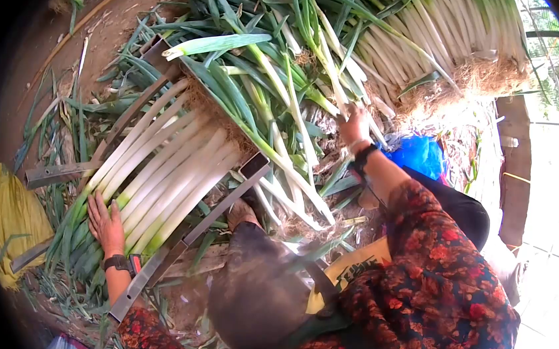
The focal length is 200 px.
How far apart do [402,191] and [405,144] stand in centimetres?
43.6

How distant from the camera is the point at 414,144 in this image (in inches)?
24.86

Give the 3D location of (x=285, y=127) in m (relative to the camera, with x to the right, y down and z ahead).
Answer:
(0.016, -0.137, 0.591)

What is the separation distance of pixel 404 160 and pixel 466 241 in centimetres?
50.9

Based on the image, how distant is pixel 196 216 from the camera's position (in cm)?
57.3

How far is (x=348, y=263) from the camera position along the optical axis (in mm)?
408

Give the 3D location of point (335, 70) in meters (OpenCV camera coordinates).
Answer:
(0.156, -0.309, 0.528)

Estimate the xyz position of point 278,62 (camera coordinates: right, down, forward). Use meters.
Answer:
(-0.009, -0.322, 0.525)

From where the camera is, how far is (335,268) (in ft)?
1.278

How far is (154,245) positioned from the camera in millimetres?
378

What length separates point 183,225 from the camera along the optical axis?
1.863ft

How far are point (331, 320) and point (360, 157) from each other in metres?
0.339

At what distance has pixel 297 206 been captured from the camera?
0.623 metres

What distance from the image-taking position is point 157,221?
0.379 m

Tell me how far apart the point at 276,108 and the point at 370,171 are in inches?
12.62

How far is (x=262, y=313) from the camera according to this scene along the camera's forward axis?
0.603 feet

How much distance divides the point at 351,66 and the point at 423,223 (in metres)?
0.506
